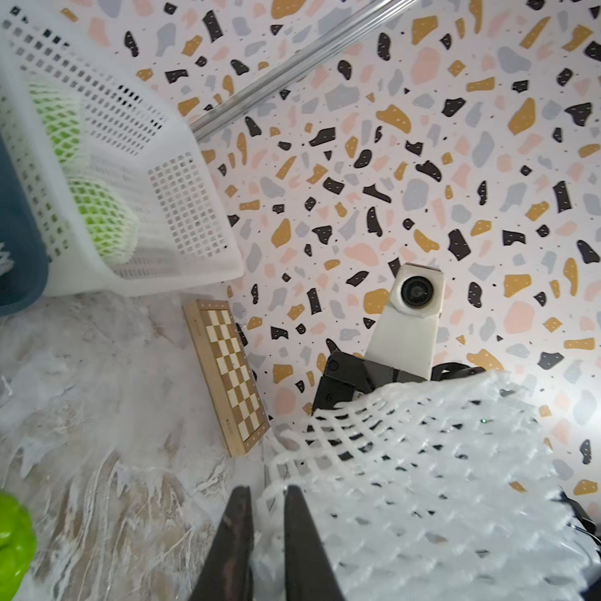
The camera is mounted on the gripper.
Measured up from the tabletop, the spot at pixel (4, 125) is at 7.5 cm.
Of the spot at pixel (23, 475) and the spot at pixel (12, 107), the spot at pixel (12, 107) is higher.
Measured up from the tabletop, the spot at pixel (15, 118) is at 9.3 cm.
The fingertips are 23.4 cm off the tabletop.
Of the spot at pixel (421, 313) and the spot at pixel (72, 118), the spot at pixel (72, 118) is lower.
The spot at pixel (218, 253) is 7.9 cm above the tabletop.
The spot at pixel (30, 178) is 7.0 cm above the tabletop.
